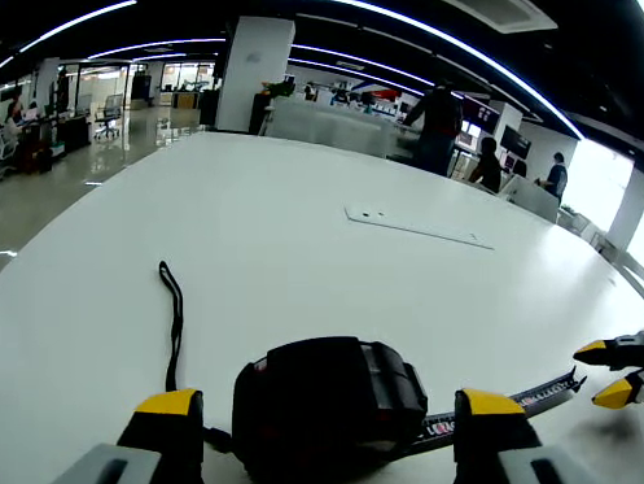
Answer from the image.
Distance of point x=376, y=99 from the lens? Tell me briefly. Looking through the camera, point x=376, y=99 is about 559.2 centimeters away.
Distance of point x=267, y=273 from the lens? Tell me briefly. Looking through the camera, point x=267, y=273 is about 25.7 centimeters away.
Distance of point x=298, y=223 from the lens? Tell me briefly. Looking through the camera, point x=298, y=223 is about 35.9 centimeters away.
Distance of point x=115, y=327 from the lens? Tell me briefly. Looking through the camera, point x=115, y=327 is about 15.8 centimeters away.
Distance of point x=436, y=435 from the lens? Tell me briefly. Looking through the camera, point x=436, y=435 is about 13.0 centimeters away.
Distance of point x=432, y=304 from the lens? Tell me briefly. Looking through the camera, point x=432, y=304 is about 26.5 centimeters away.
